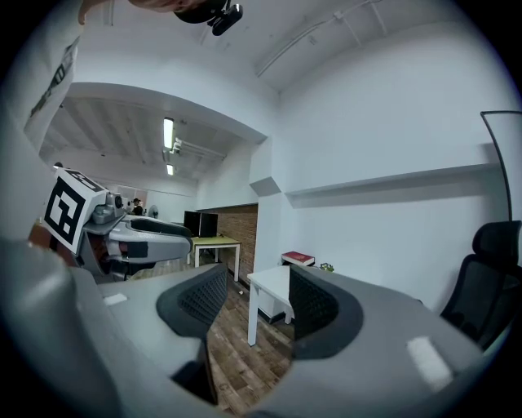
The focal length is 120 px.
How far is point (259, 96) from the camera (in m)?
1.219
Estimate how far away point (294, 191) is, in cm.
111.7
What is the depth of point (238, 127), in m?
1.132
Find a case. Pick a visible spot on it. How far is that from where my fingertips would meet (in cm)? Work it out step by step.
Where the fingertips would meet: pixel (252, 263), depth ~ 10.7 cm
Case: pixel (298, 259), depth ~ 99.4 cm
Forward = object depth - fingertip depth = 99.4 - 10.7 = 88.7 cm
Right of the fingertips ~ 33.8 cm
Down from the fingertips ~ 40.9 cm
Straight-line distance = sqrt(forward**2 + right**2 + down**2) = sqrt(88.7**2 + 33.8**2 + 40.9**2) = 103.4 cm
